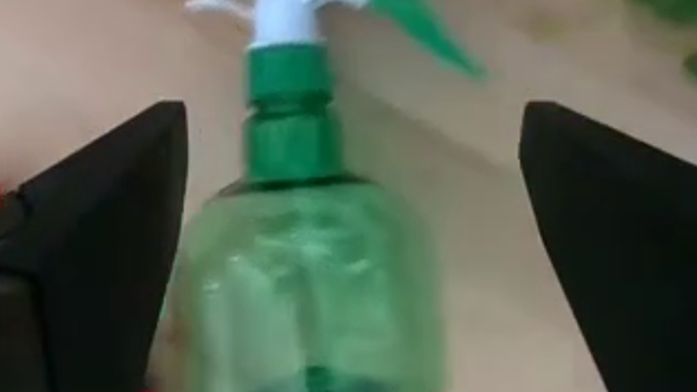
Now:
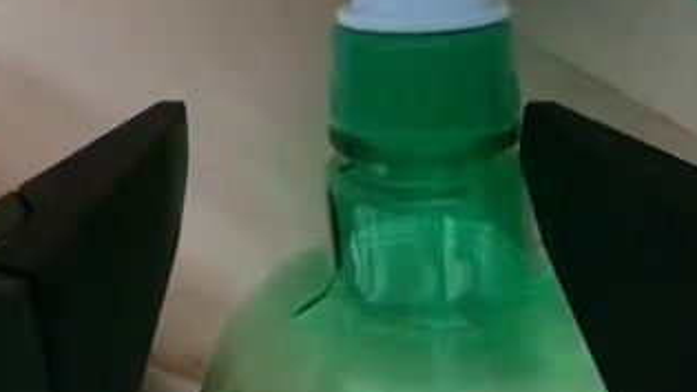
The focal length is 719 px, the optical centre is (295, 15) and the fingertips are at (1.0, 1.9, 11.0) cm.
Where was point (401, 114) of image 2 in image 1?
[277, 81]
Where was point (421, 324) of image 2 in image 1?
[292, 190]
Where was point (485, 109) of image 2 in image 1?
[310, 78]
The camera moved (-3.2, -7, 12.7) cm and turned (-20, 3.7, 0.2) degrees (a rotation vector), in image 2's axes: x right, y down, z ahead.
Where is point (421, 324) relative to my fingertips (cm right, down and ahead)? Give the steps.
Match in image 1: (292, 190)
Lens distortion: small
Corrected for the turn = (292, 190) rotated by (20, -3.7, -0.2) degrees = (246, -65)
Parallax in y = -65 - 324 = -389 px
Pixels from centre = -65 - 15 = -80 px
Depth = (focal length * move down - pixels from centre * move ahead) / parallax = (719 * (-7) - (-80) * 12.7) / (-389) = (-5033 - (-1016)) / (-389) = -4017 / (-389) = 10.3 cm
Right of the camera = (x - centre x) * depth / focal length = (421 - 295) * 10.3 / 719 = 1.8 cm
Down from the camera = (y - centre y) * depth / focal length = (324 - 15) * 10.3 / 719 = 4.4 cm
Offset = (right, down, depth) - fingertips = (1.8, 4.4, 10.3) - (1.0, 1.9, 11.0) = (0.8, 2.5, -0.7) cm
Would the fingertips close on that exact spot? no
